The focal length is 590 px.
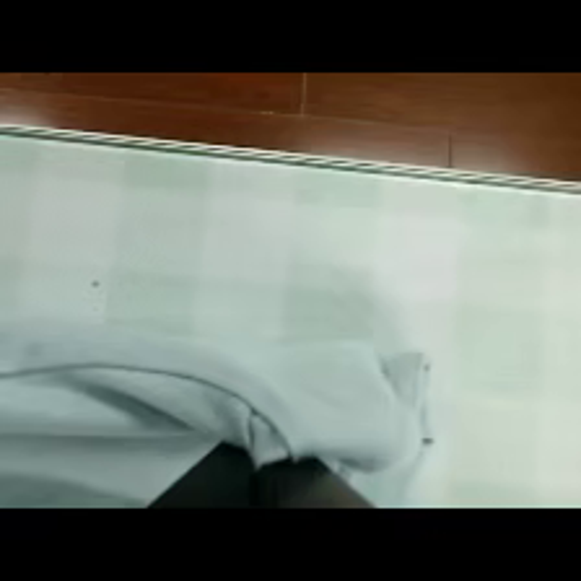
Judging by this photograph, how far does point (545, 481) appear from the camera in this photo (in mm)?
269

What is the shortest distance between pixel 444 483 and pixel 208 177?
17.5 cm

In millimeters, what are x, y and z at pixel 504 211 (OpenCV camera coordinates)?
(119, -53, 281)

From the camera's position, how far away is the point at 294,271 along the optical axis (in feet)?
0.896

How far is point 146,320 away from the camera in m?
0.267

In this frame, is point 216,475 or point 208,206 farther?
point 208,206

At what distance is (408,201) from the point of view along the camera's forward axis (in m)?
0.280

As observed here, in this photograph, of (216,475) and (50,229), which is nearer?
(216,475)

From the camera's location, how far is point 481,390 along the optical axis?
10.70 inches

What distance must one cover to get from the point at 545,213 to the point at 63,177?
0.226 meters

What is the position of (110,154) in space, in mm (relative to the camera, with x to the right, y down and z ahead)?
(-65, -78, 274)

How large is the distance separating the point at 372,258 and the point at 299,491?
0.522 feet

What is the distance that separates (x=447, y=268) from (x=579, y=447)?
100 mm

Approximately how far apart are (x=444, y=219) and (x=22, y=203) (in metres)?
0.194

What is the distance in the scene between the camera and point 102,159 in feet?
0.901

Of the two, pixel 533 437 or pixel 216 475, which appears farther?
pixel 533 437

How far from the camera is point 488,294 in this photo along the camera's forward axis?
0.276 meters

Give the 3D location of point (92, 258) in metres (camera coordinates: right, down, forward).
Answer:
(-0.072, -0.029, 0.269)

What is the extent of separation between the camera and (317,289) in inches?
10.74

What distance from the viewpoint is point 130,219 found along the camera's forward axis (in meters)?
0.269

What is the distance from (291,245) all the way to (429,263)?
65 mm
